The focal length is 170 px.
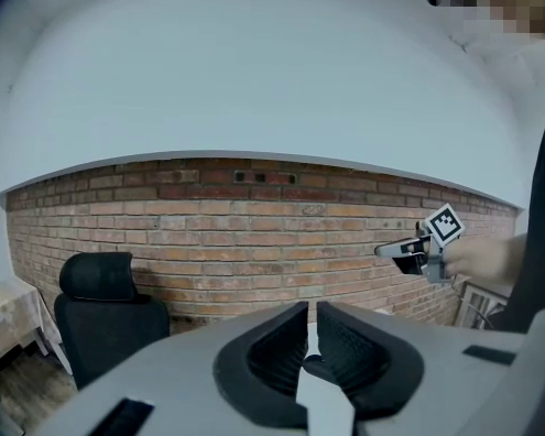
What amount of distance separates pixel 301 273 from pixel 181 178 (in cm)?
59.6

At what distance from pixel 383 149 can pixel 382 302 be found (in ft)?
2.44

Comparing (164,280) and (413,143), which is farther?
(164,280)

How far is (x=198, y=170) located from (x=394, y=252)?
2.213 feet

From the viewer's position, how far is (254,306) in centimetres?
64.8

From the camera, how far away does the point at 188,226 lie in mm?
620

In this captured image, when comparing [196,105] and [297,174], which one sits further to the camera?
[297,174]

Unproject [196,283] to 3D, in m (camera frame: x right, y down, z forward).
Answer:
(-0.310, 0.257, 0.632)

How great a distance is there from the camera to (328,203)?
2.094 feet

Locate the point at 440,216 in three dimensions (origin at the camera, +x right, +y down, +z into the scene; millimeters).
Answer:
(325, -5, 224)

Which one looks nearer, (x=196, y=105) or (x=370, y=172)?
(x=196, y=105)

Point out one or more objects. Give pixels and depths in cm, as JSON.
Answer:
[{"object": "brick wall", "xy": [227, 238], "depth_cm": 62.9}]

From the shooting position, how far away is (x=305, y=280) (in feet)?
2.14

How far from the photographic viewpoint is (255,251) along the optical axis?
0.64 metres

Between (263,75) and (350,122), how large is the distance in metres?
0.33

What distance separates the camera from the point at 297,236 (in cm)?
64.1

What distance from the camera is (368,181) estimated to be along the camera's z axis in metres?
0.64

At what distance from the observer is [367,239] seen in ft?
2.15
